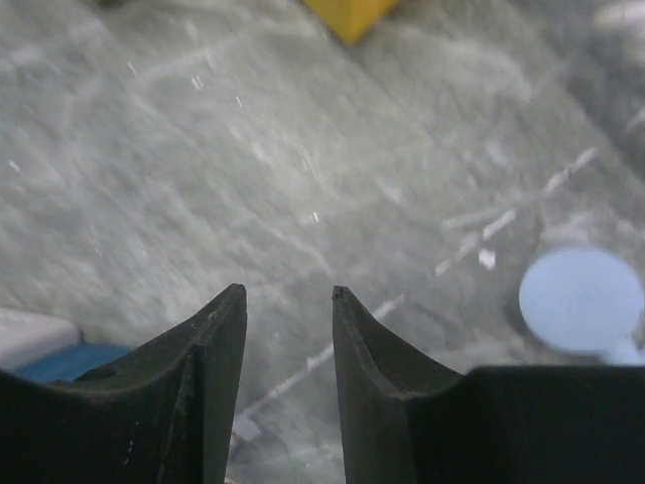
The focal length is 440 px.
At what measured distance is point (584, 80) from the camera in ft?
0.59

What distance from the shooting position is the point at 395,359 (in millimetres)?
84

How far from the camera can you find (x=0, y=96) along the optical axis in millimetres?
186

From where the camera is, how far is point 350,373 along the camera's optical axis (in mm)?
80

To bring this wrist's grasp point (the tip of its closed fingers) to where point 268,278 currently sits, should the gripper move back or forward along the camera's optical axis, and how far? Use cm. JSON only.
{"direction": "forward", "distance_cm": 3.7}

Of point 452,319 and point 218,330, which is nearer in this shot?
point 218,330

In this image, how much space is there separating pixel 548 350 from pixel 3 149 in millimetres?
250

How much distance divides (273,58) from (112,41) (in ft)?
0.23

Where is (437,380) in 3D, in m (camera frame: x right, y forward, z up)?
(0.019, 0.073, -0.023)

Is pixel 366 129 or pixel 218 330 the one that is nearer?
pixel 218 330

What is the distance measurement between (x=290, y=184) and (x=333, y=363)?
7.8 cm

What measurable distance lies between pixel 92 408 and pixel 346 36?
0.552 ft

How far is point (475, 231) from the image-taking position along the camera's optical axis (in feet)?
0.60

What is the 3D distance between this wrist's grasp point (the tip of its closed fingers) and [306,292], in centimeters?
3.7

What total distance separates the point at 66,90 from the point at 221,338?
151 mm

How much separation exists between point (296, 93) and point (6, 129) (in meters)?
0.13

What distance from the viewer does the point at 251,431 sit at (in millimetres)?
188

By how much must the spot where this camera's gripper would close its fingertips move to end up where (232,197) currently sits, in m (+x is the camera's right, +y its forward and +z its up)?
(-0.026, 0.036, 0.037)

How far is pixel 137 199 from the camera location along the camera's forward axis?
7.31 inches

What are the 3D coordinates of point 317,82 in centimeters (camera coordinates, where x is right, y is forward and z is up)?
(-0.2, 18.3, 6.7)

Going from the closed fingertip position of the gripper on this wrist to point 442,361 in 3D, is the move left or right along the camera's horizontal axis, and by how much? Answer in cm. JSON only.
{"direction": "right", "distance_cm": 6.2}

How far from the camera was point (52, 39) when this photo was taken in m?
0.18

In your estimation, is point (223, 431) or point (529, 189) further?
point (529, 189)

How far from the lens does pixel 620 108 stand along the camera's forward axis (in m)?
0.18

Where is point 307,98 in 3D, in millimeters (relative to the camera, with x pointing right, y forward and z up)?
(-6, 183, 60)
